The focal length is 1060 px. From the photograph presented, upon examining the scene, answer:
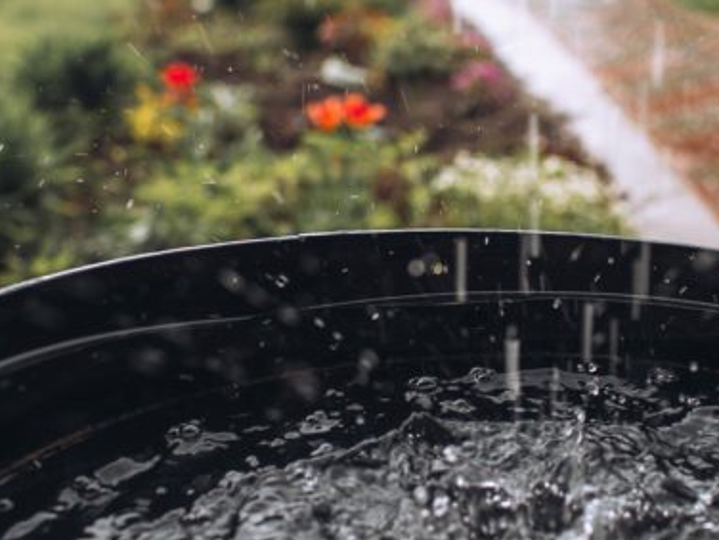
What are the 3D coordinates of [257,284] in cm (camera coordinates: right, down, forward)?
(-16, 2, 163)

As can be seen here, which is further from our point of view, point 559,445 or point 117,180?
point 117,180

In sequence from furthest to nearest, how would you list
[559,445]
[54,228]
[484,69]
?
[484,69]
[54,228]
[559,445]

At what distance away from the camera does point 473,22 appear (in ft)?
22.2

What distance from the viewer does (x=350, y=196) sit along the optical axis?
3804 mm

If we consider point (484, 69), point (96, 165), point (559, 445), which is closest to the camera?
point (559, 445)

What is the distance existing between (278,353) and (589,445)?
50 centimetres

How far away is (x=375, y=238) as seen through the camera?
1640mm

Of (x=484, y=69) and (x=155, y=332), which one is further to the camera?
(x=484, y=69)

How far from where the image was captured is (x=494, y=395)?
1.58 m

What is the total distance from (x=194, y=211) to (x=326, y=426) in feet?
7.56

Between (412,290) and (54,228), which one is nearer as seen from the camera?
(412,290)

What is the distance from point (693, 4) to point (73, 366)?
691 centimetres

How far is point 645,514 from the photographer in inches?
51.6

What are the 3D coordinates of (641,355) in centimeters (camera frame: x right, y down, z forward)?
(44, 13, 162)

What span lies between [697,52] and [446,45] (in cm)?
172

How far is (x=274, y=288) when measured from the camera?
1.64 metres

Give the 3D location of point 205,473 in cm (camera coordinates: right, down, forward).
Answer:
(-20, 27, 144)

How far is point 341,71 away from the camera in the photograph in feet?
17.5

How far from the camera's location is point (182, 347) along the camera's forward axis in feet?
5.26

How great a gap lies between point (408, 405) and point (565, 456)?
0.83ft

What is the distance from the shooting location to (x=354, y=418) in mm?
1543

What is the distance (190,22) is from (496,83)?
7.56 feet
